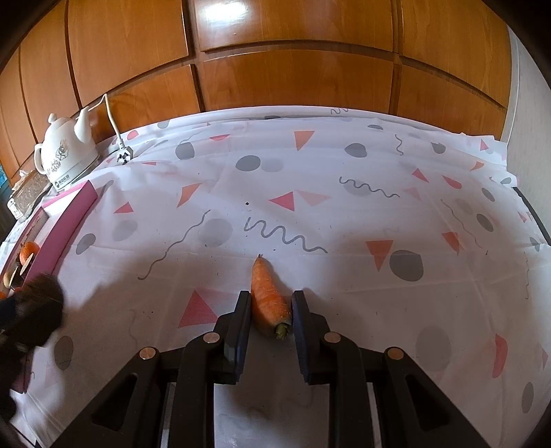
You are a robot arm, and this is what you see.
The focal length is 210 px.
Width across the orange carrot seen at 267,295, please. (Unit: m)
Probably around 0.018 m.
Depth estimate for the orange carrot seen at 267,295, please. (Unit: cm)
Approximately 11.6 cm.
